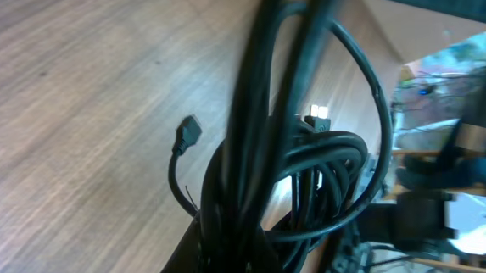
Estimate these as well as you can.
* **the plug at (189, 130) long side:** 5.2cm.
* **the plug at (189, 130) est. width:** 2.9cm.
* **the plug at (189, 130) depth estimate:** 35.3cm.
